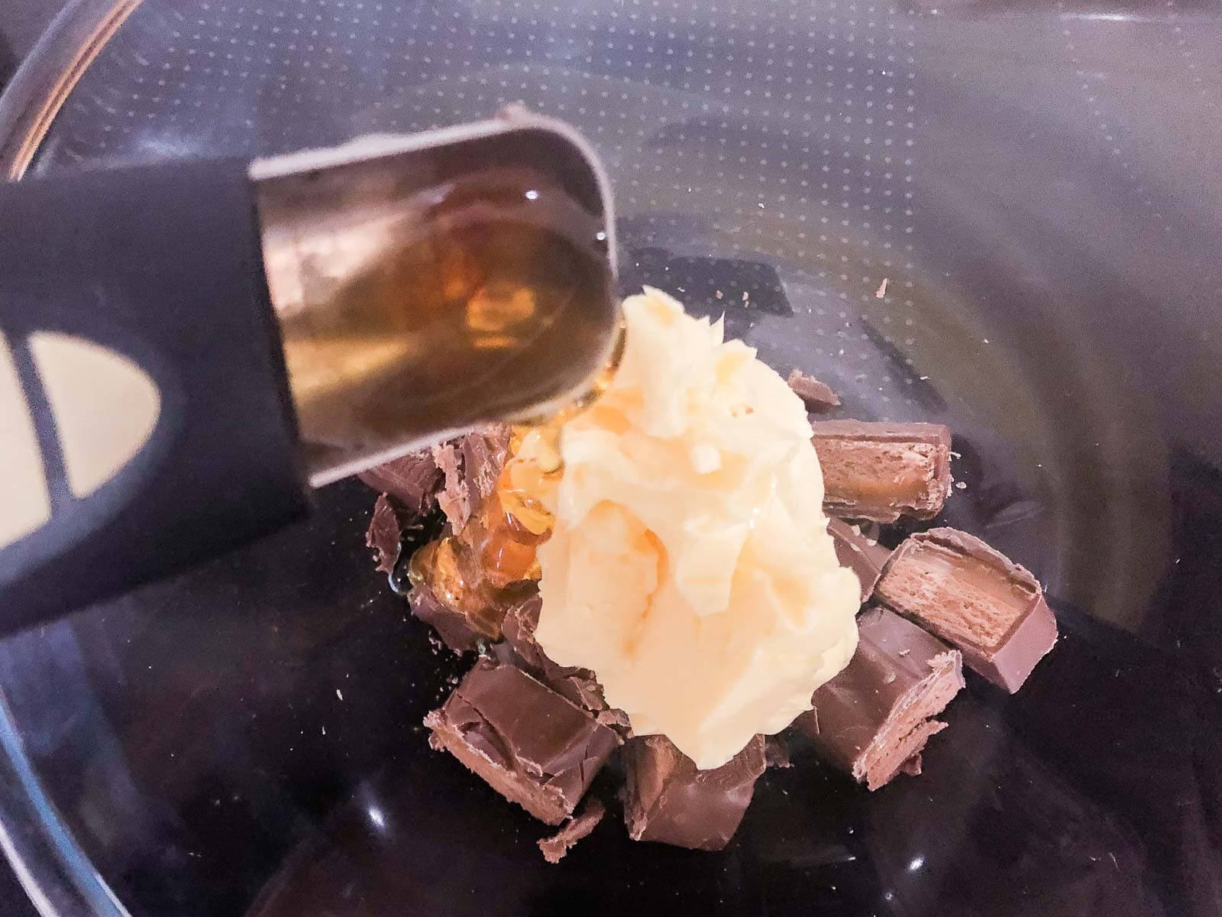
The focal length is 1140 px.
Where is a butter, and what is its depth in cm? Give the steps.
Location: (690, 541)
Opposite edges: (647, 287), (727, 757)
Size in pixels = sqrt((727 - 647)^2 + (757 - 287)^2) = 477 px
Actual size ≈ 6.5 cm
Depth = focal length * actual size / size in pixels = 1140 * 6.5 / 477 = 15.5 cm
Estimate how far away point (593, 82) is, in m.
0.203
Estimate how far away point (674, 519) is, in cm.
15.1
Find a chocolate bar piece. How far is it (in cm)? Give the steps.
Location: (522, 740)
Opposite edges: (451, 696), (590, 779)
Size in pixels = sqrt((590 - 451)^2 + (779 - 696)^2) = 162 px
Actual size ≈ 2.5 cm
Depth = focal length * actual size / size in pixels = 1140 * 2.5 / 162 = 17.6 cm
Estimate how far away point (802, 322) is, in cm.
20.9
